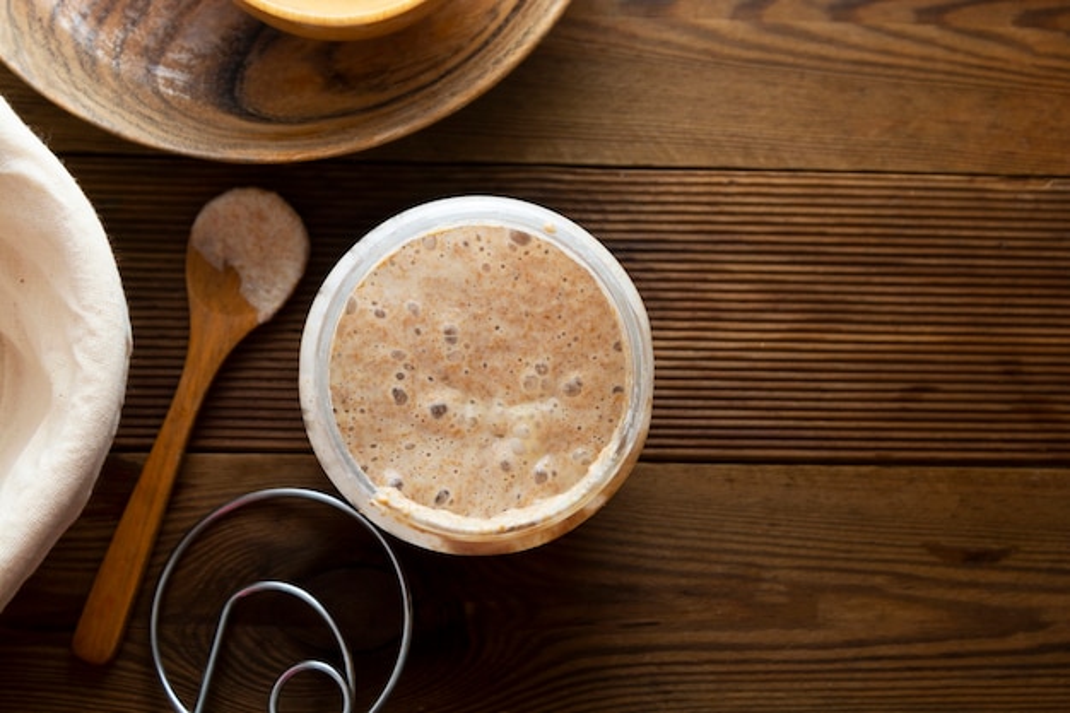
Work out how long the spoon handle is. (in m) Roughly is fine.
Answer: I make the spoon handle about 0.11 m.
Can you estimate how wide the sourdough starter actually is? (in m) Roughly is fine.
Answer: Around 0.09 m, I'd say.
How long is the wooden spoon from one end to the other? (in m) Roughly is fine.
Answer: Approximately 0.16 m.
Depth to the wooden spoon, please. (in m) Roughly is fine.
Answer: About 0.54 m.
